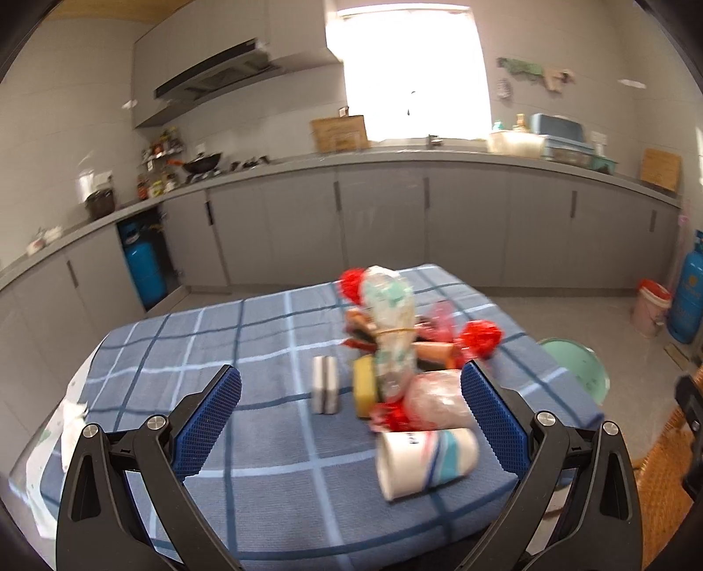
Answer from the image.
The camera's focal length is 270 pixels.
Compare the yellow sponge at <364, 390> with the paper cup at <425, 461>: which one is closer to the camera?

The paper cup

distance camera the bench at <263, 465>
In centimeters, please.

About 24.8 centimeters

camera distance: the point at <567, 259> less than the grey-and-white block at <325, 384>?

No

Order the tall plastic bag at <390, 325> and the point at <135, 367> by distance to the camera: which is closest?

The tall plastic bag at <390, 325>

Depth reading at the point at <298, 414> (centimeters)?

About 31.5 centimeters

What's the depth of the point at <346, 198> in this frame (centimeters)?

About 128.7 centimeters

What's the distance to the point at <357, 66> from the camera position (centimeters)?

About 136.7 centimeters

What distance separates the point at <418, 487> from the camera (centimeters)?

About 19.1 centimeters

